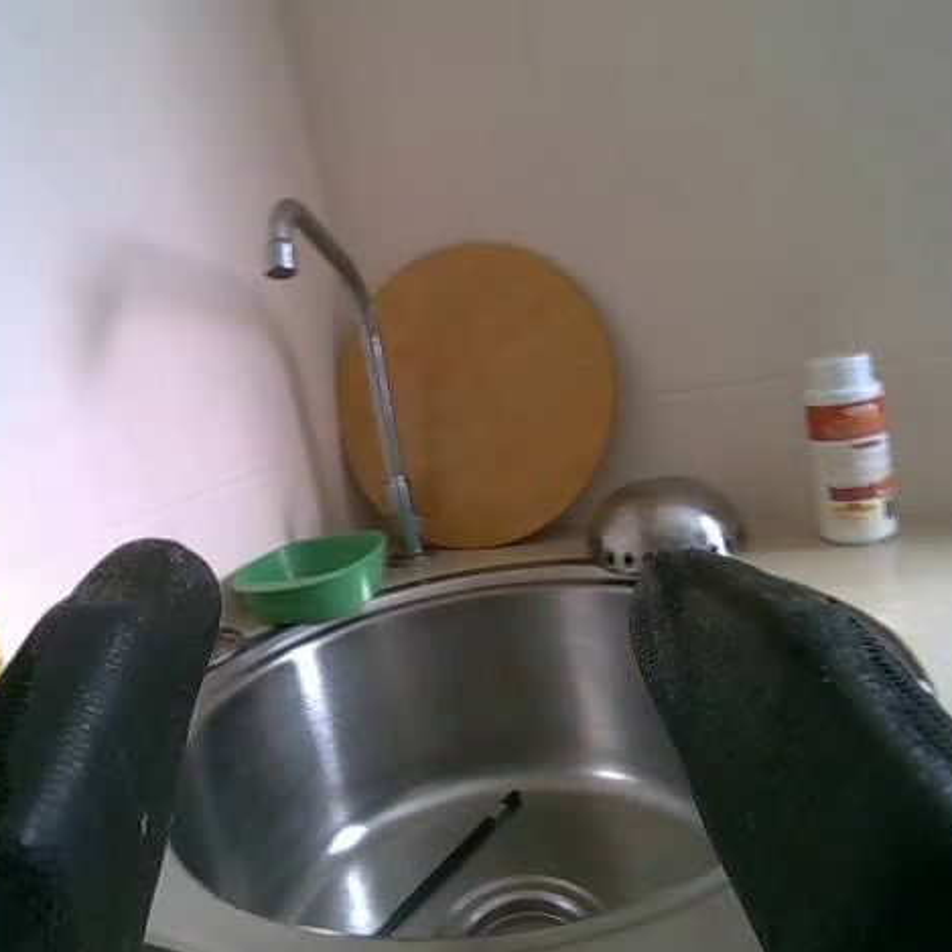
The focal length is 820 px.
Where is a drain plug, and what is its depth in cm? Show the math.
Location: (512, 904)
Edge pixels: (451, 912), (592, 896)
Apparent size = √((592 − 451)² + (912 − 896)²) = 142 px
True size ≈ 9.2 cm
Distance = focal length × true size / apparent size = 820 × 9.2 / 142 = 53.1 cm
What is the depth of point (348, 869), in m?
0.580
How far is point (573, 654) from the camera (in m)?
0.626
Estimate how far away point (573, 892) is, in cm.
53.2
